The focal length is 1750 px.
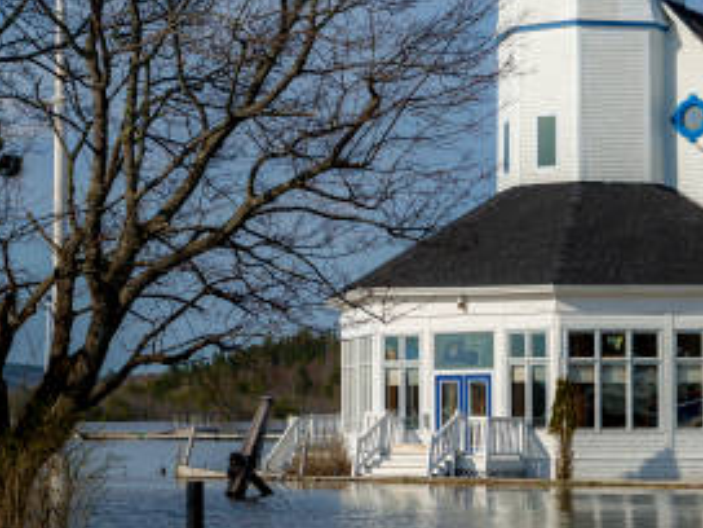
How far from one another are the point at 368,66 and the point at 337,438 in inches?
918

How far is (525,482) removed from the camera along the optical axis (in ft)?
118

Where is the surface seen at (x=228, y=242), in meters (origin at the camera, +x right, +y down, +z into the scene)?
(-1.41, -0.25, 20.44)

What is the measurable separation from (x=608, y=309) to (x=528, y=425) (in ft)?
10.2

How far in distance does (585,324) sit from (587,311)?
0.96 ft

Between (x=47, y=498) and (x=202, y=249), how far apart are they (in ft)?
11.7

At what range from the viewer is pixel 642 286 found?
3784 cm

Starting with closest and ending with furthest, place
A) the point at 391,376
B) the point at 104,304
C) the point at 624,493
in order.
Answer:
the point at 104,304 < the point at 624,493 < the point at 391,376

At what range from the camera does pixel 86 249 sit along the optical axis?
20070 millimetres

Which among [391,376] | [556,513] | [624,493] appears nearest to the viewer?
[556,513]

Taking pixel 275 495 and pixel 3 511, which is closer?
pixel 3 511

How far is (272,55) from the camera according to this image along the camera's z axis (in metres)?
19.7

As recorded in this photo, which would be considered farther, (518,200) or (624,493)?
(518,200)

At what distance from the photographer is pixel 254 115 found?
772 inches

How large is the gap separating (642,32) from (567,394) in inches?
400

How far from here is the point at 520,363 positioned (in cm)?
3878

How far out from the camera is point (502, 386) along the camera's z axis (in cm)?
3884

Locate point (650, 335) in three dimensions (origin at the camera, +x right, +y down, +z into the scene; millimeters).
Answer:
(6636, 1584, 38594)

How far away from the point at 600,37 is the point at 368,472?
1199 cm

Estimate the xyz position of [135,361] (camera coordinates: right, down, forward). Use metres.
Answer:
(-2.48, 1.12, 20.51)

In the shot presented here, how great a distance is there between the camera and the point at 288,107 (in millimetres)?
20037

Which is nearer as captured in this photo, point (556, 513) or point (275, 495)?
point (556, 513)

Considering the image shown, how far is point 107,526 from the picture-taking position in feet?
86.8
